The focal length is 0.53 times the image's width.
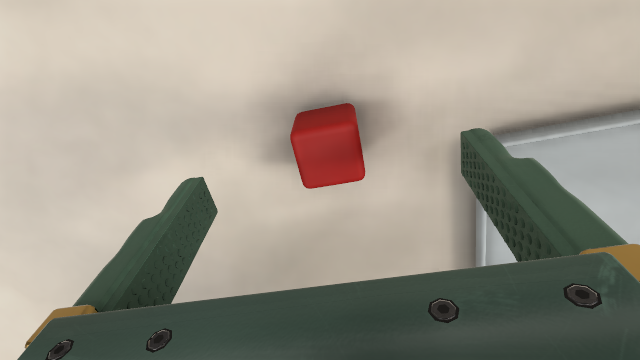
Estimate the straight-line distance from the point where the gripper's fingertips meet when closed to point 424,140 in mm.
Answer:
68

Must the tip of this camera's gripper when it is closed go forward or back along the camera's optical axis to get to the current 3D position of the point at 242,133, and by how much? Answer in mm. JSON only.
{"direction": "forward", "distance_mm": 40}

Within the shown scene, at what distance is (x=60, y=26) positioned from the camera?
0.168 m

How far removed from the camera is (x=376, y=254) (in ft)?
0.768

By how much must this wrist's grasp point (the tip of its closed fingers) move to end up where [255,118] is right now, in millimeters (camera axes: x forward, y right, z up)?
(36, -39, 31)

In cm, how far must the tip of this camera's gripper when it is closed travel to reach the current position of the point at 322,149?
1.5

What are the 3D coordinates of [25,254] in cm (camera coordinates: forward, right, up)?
(24.6, -20.9, -5.3)

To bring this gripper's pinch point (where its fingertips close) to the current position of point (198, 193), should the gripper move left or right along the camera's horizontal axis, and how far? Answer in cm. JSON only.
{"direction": "left", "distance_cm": 5.6}

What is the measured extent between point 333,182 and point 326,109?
0.124ft

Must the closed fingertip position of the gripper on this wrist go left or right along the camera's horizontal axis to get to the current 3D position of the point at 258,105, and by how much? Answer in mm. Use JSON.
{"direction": "left", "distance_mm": 37}

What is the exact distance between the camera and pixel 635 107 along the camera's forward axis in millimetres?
177

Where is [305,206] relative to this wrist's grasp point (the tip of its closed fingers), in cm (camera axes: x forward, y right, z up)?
(6.4, -1.3, -1.9)

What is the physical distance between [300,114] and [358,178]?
0.147ft

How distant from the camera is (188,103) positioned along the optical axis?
185 millimetres

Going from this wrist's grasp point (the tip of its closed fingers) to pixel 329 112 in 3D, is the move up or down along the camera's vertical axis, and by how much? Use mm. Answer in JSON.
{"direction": "up", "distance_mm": 31}

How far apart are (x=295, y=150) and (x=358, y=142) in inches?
1.16

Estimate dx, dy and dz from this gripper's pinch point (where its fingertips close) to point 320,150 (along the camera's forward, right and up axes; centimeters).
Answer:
(0.8, -0.4, 1.1)

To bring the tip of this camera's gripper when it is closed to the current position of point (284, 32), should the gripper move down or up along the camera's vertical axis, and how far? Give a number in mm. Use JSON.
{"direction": "up", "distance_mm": 68}

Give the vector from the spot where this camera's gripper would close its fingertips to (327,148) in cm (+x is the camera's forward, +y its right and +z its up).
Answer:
(0.8, -0.1, 1.2)

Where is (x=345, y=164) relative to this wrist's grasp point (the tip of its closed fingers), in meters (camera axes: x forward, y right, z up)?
(0.012, 0.008, 0.005)
